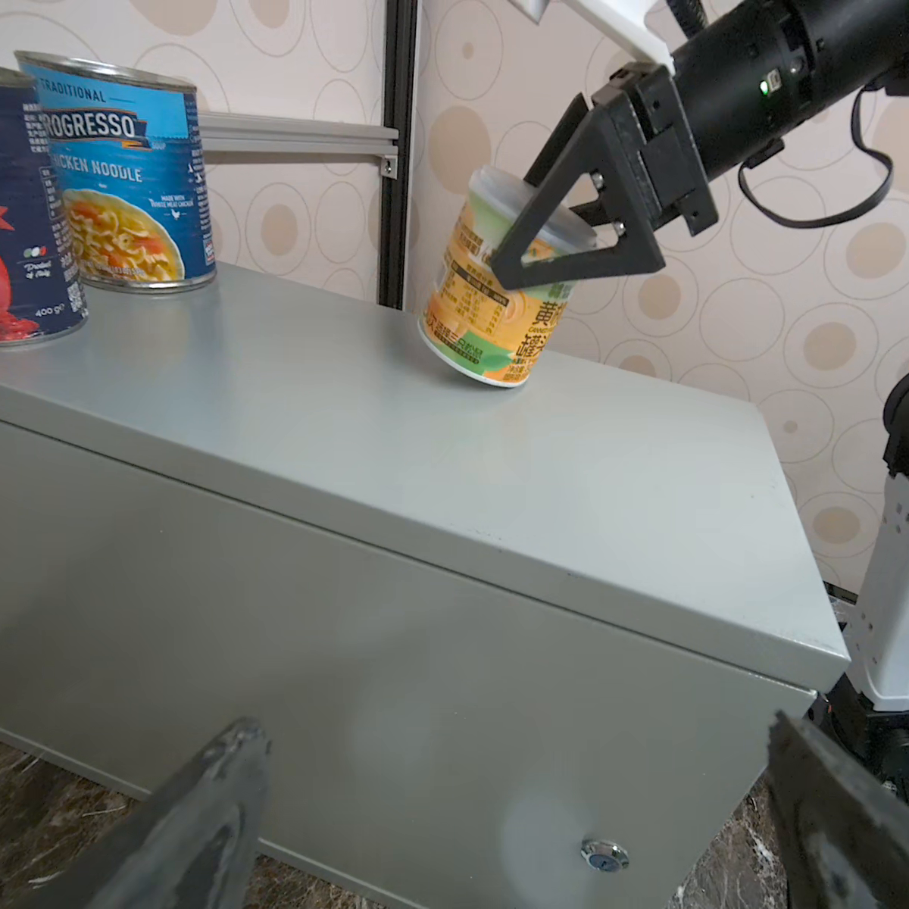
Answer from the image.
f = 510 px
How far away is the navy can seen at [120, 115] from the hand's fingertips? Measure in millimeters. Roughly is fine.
Roughly 368 millimeters.
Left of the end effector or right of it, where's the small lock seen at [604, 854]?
Going by the photo, right.
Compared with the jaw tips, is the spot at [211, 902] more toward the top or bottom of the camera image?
The spot at [211, 902] is nearer the bottom of the camera image than the jaw tips.
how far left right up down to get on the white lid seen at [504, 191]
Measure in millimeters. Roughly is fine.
Translate 4 millimeters to the left and 83 millimeters up.
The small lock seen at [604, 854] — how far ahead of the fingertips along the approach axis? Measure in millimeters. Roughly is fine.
About 91 millimeters, forward only.
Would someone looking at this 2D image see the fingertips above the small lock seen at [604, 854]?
Yes.
